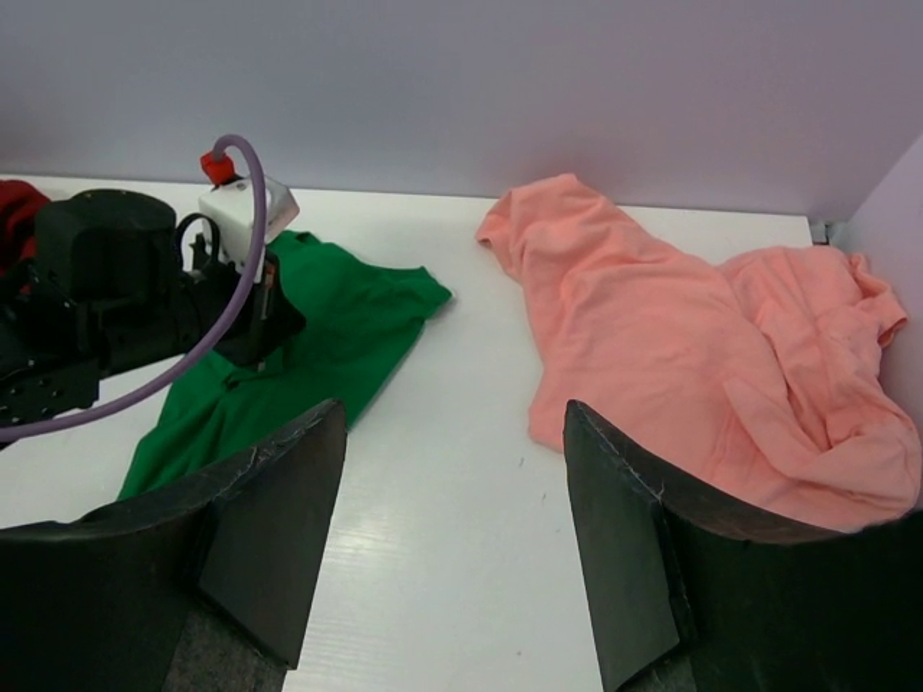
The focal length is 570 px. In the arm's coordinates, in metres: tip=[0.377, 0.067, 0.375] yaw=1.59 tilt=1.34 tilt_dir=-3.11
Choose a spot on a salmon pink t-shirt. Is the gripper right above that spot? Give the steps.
Salmon pink t-shirt: pixel (678, 361)
Going straight down, the gripper lands at: (498, 560)
Offset right in the picture ≈ 0.170 m
Offset up in the picture ≈ 0.173 m
Picture right, in the arm's axes = (cos(yaw), sin(yaw)) = (cos(1.59), sin(1.59)) = (-0.019, 1.000)
Picture up, in the arm's axes = (-sin(yaw), cos(yaw)) = (-1.000, -0.019)
Move = offset right × picture right + offset up × picture up = 0.170 × (-0.019, 1.000) + 0.173 × (-1.000, -0.019) = (-0.176, 0.167) m
New position = tip + move = (0.377, 0.067) + (-0.176, 0.167) = (0.201, 0.234) m
Length of the move = √((-0.176)² + 0.167²) = 0.243 m
Lined up (within 0.02 m)? 0.243 ≥ 0.02, so no
